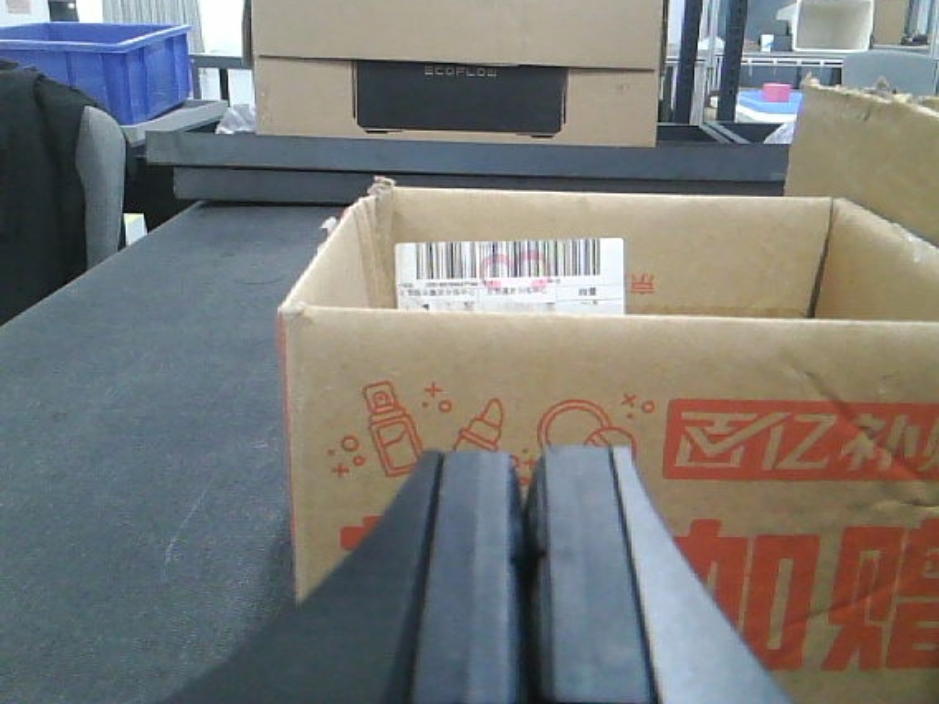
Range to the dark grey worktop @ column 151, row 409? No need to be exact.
approximately 0.49 meters
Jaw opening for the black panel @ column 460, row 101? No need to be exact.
approximately 0.07 meters
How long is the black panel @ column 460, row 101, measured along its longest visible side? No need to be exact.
approximately 0.24 meters
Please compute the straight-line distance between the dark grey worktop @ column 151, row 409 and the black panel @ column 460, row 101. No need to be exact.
approximately 0.55 meters
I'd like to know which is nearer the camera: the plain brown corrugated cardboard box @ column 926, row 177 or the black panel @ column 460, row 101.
the plain brown corrugated cardboard box
